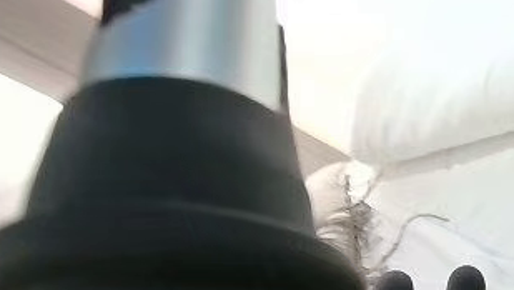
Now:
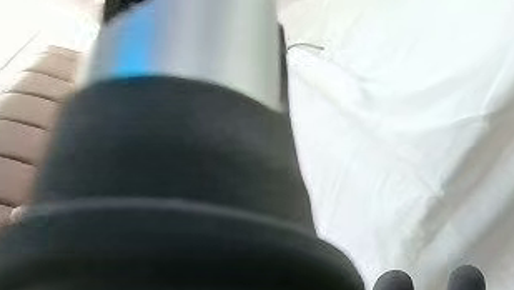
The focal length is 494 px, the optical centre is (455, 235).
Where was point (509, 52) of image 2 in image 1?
out of view
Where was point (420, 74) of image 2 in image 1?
out of view
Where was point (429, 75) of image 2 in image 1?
out of view
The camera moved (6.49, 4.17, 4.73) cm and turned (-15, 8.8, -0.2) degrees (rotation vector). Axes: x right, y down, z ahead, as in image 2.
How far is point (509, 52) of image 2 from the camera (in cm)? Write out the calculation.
Same point in image 1: out of view, so can't triangulate
Depth ≈ 45.3 cm
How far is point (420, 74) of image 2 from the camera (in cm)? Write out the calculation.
Same point in image 1: out of view, so can't triangulate
Depth ≈ 53.9 cm
